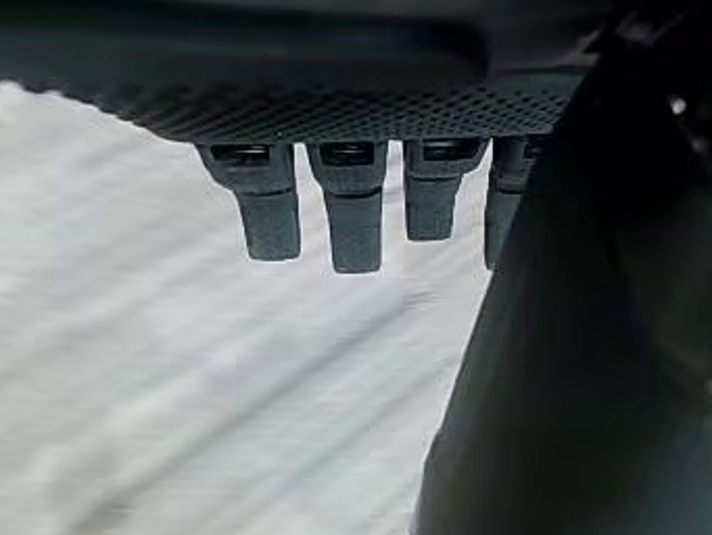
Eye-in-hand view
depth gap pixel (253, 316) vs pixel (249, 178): 43.0 centimeters.
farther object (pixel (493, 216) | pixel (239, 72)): Pixel (493, 216).
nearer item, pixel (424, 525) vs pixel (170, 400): Pixel (424, 525).
